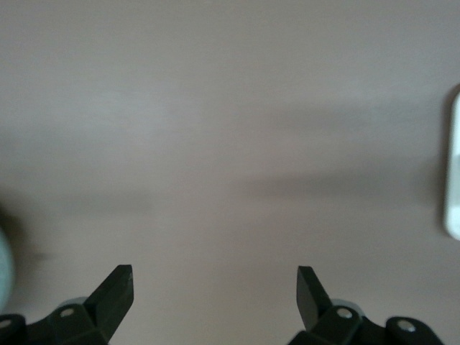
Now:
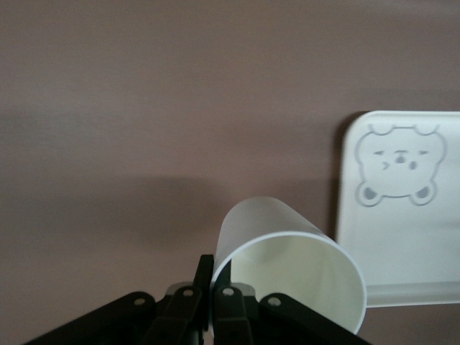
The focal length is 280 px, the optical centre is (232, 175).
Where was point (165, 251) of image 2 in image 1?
[311, 202]
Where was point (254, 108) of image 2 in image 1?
[377, 87]
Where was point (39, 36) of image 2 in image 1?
[223, 51]
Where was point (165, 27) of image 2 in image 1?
[311, 34]
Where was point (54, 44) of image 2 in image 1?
[233, 55]
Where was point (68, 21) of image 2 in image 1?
[243, 38]
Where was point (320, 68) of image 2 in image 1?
[429, 51]
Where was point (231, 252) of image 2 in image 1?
moved
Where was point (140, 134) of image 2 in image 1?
[293, 115]
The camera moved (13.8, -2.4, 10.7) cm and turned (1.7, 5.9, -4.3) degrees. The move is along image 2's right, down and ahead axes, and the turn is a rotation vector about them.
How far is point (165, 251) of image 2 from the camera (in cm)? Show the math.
Match in image 1: (311, 202)
Lens distortion: small
Corrected for the turn = (311, 202) rotated by (-1.7, -5.9, 4.3) degrees = (278, 214)
Parallax in x = 278 - 165 = 113 px
Pixels from centre = 278 - 232 = 46 px
Depth = (focal length * move right - pixels from centre * move ahead) / parallax = (280 * 13.8 - 46 * 10.7) / 113 = (3864 - 492.2) / 113 = 3371.8 / 113 = 29.8 cm
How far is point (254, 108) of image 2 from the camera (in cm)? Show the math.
Match in image 1: (377, 87)
Lens distortion: small
Corrected for the turn = (377, 87) rotated by (-1.7, -5.9, 4.3) degrees = (347, 109)
Parallax in x = 347 - 254 = 93 px
Pixels from centre = 347 - 232 = 115 px
Depth = (focal length * move right - pixels from centre * move ahead) / parallax = (280 * 13.8 - 115 * 10.7) / 93 = (3864 - 1230.5) / 93 = 2633.5 / 93 = 28.3 cm
